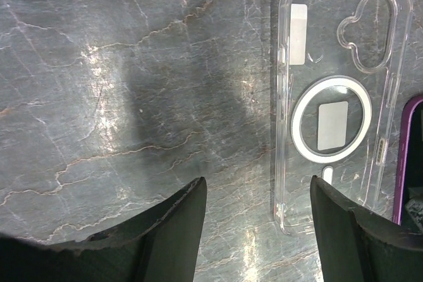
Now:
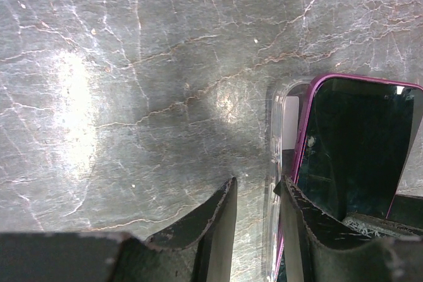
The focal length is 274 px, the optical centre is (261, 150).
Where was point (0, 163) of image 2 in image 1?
[14, 85]
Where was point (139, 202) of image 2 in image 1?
[148, 127]
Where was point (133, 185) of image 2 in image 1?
[141, 110]
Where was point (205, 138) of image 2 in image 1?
[207, 60]
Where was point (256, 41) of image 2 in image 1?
out of view
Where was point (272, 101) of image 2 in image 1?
[274, 19]
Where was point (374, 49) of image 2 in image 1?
out of view
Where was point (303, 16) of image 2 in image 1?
out of view
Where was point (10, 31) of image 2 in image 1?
out of view
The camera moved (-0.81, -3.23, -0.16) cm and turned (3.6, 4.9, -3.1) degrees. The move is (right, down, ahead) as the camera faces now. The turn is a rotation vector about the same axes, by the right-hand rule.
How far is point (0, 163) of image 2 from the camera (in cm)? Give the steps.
Same point in image 1: (14, 85)
Lens distortion: small
Without the rotation = (14, 85) rotated by (-3.6, -4.9, 3.1) degrees = (-24, 83)
Disparity in y = 83 - 163 = -80 px
Pixels from centre = 83 - 150 = -67 px
Depth = (focal length * move down - pixels from centre * move ahead) / disparity = (274 * (-3.23) - (-67) * (-0.16)) / (-80) = (-885.02 - 10.72) / (-80) = -895.74 / (-80) = 11.2 cm
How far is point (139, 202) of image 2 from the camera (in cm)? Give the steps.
Same point in image 1: (148, 127)
Lens distortion: small
Without the rotation = (148, 127) rotated by (-3.6, -4.9, 3.1) degrees = (121, 137)
Disparity in y = 137 - 202 = -65 px
Pixels from centre = 137 - 150 = -13 px
Depth = (focal length * move down - pixels from centre * move ahead) / disparity = (274 * (-3.23) - (-13) * (-0.16)) / (-65) = (-885.02 - 2.08) / (-65) = -887.1 / (-65) = 13.6 cm
